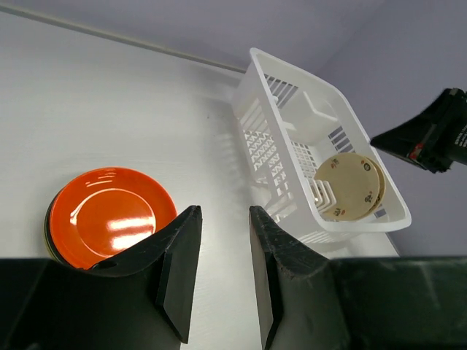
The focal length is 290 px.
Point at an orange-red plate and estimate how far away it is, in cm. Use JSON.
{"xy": [111, 208], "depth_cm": 37.7}
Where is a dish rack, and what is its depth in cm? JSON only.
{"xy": [297, 120], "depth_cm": 72.3}
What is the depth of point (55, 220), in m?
0.319
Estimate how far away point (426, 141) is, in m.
0.352
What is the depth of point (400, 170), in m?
0.799
